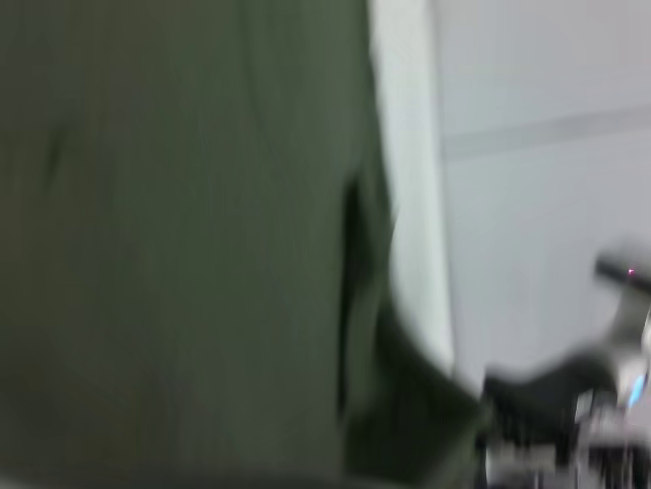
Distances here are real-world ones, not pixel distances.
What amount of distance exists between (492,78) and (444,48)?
82 millimetres

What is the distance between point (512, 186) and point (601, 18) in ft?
0.772

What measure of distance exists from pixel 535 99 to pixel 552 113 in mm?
30

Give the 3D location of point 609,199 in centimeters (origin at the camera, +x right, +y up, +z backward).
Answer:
(37.5, 6.4, -80.5)

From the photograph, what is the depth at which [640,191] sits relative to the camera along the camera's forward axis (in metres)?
0.791

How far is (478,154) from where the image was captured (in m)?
0.866

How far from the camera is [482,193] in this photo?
86.6 centimetres

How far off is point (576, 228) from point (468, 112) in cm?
21.4

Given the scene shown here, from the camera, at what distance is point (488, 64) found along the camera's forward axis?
854 mm

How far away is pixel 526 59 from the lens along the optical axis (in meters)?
0.835

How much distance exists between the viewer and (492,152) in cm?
85.9

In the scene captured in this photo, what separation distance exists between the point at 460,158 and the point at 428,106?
4.04 inches

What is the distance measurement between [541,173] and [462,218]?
0.119 m

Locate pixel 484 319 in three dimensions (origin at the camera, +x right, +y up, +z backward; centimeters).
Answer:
(23.3, -9.9, -87.1)

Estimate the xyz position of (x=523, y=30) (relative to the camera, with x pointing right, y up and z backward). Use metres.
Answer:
(0.273, 0.292, -0.834)

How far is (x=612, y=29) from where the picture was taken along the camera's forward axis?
2.598 feet

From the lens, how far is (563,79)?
2.687 feet

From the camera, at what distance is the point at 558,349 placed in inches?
33.00
